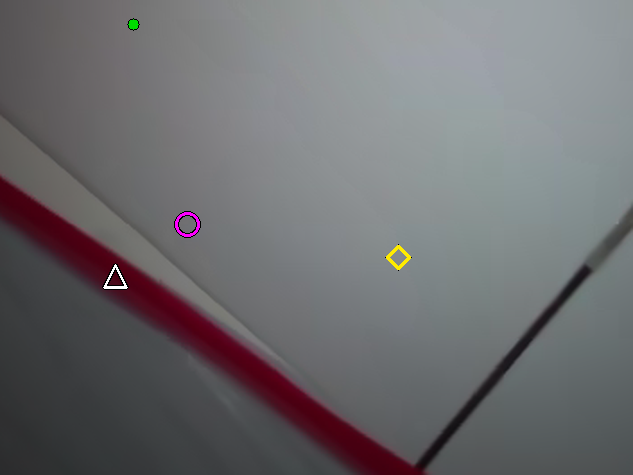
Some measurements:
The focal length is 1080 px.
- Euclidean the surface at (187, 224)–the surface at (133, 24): 91 mm
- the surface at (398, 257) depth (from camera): 432 mm
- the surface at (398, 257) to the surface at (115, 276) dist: 114 mm
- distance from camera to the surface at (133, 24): 469 mm
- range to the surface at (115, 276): 434 mm
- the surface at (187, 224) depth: 480 mm
